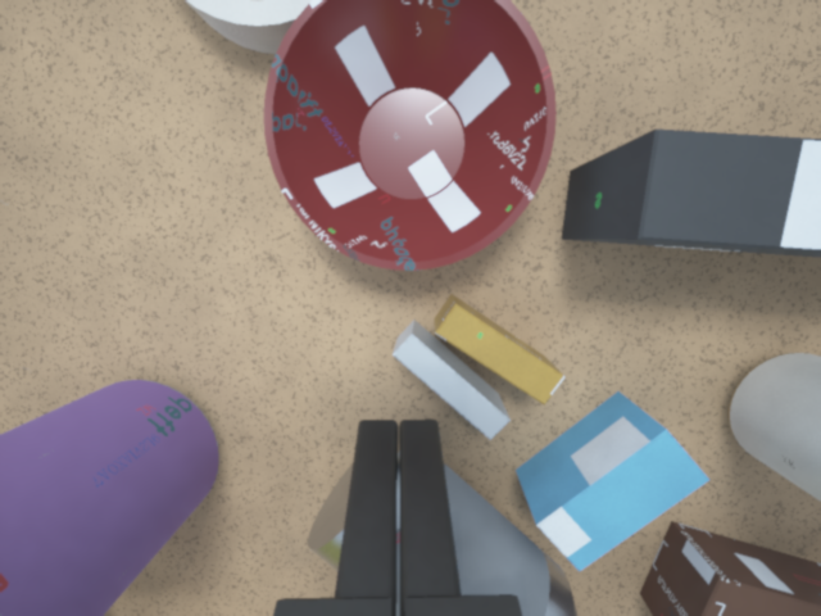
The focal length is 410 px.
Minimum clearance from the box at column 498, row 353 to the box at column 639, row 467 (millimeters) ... 32
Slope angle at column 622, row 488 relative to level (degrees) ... 0
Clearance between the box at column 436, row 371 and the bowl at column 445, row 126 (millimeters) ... 26
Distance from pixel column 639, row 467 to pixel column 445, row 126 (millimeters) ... 155
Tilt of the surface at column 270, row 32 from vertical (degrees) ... 0
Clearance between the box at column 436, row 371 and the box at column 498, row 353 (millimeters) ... 6
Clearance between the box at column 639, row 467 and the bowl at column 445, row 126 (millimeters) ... 95
